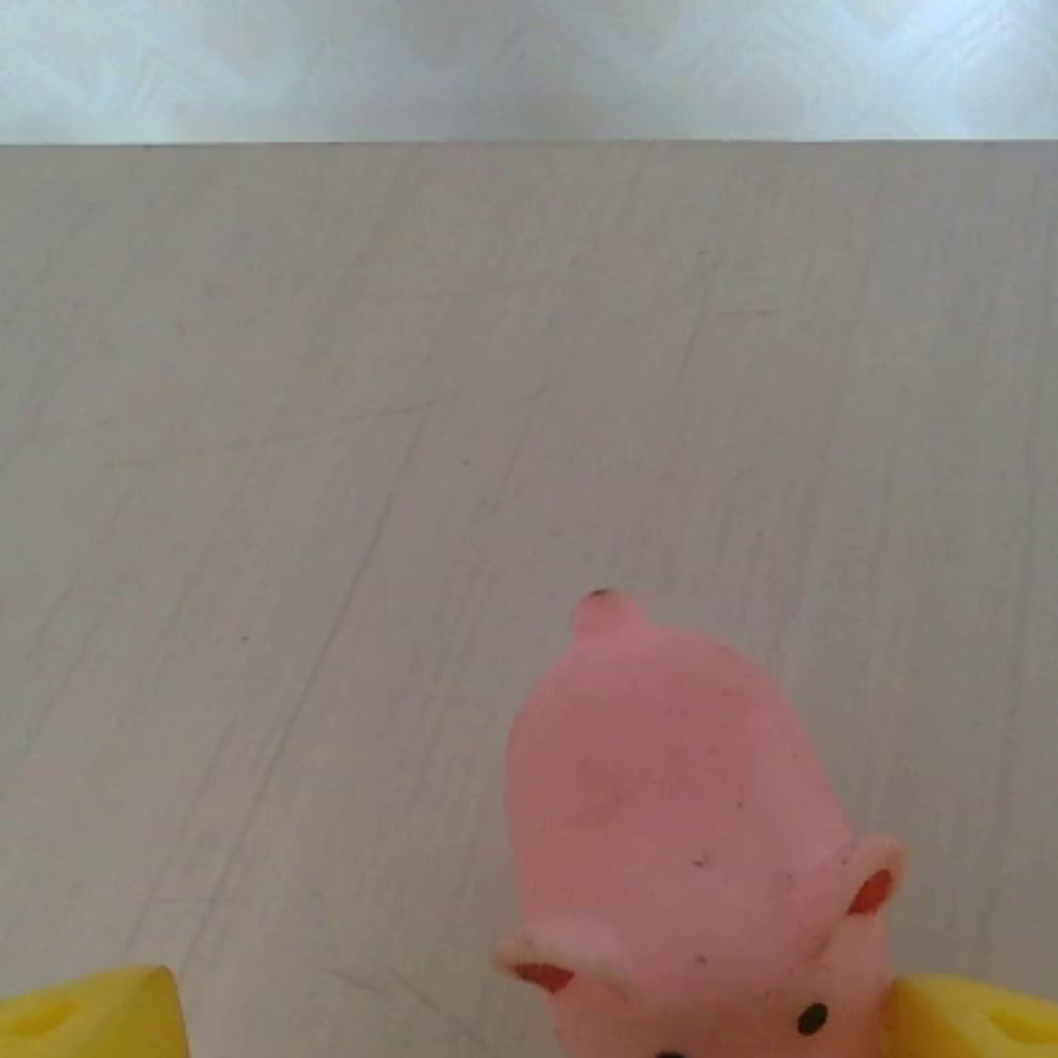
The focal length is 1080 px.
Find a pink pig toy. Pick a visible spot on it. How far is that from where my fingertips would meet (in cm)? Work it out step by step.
Where the fingertips would meet: pixel (531, 1025), depth ~ 9.3 cm
Pink pig toy: pixel (703, 900), depth ~ 7.9 cm
Ahead = object depth - fingertip depth = 7.9 - 9.3 = -1.4 cm
Right of the fingertips ~ 1.3 cm
Down from the fingertips ~ -1.5 cm
Total distance = sqrt(ahead**2 + right**2 + down**2) = sqrt((-1.4)**2 + 1.3**2 + (-1.5)**2) = 2.4 cm
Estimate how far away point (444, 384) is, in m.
0.16
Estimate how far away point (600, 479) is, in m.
0.14
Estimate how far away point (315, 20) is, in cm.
31.8
